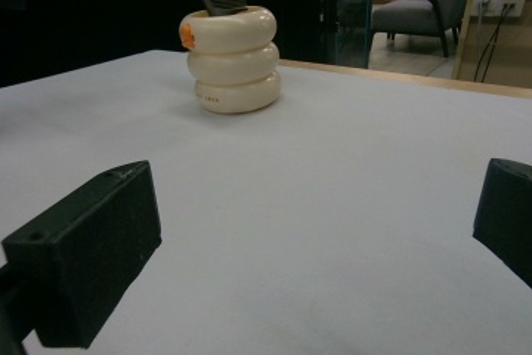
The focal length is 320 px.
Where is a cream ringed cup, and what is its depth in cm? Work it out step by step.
Location: (232, 59)
Edges: (188, 58), (278, 53)
Size in pixels = √((278 − 188)² + (58 − 53)²) = 90 px
True size ≈ 9.6 cm
Distance = focal length × true size / size in pixels = 320 × 9.6 / 90 = 34.1 cm
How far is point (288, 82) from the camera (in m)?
0.452
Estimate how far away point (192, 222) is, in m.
0.214
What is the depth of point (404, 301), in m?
0.155
